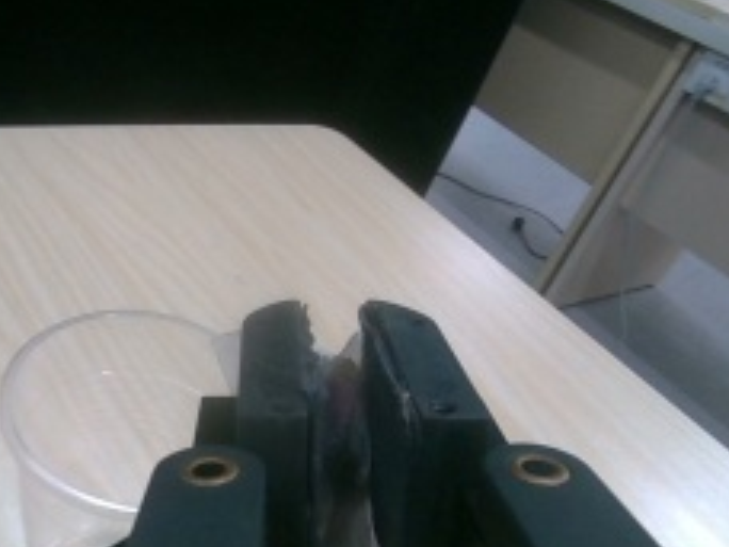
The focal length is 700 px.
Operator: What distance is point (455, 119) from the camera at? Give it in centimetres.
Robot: 143.8 cm
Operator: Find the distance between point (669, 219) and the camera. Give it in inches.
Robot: 62.4 in
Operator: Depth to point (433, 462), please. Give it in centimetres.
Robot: 7.6 cm
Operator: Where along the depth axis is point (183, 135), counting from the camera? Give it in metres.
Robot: 0.505 m
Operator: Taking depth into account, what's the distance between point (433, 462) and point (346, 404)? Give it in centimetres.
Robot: 1.9 cm
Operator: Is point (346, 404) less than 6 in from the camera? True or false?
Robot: true
